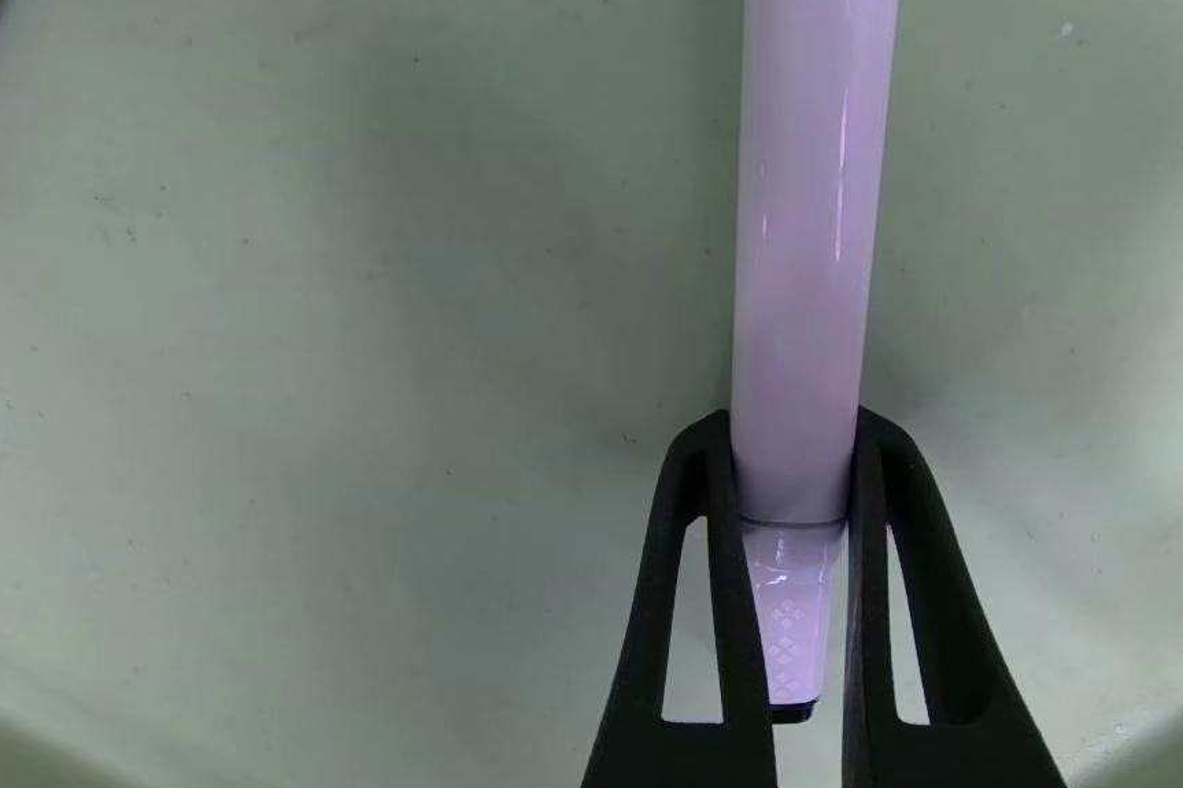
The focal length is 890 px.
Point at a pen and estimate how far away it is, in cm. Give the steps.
Pixel: (799, 325)
Opposite edges: (734, 340), (863, 349)
Apparent size = √((863 − 734)² + (349 − 340)²) = 129 px
Real size ≈ 1.5 cm
Depth = focal length × real size ÷ apparent size = 890 × 1.5 ÷ 129 = 10.3 cm
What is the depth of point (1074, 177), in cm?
10.5
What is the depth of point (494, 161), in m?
0.100
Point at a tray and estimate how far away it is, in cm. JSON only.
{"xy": [232, 463], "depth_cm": 11.6}
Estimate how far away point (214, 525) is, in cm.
12.1
